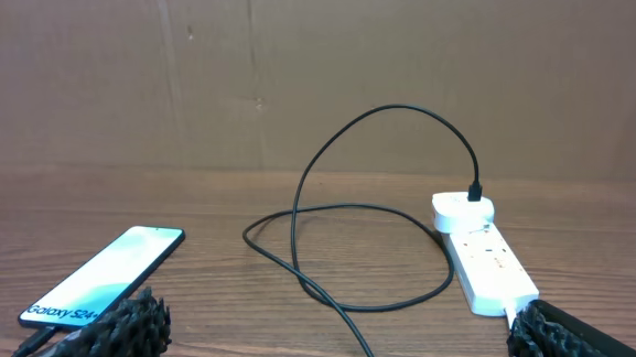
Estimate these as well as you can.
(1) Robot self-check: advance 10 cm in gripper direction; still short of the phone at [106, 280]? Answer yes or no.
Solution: yes
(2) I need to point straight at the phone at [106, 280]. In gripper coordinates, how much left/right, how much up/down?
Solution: left 0.250 m, then down 0.168 m
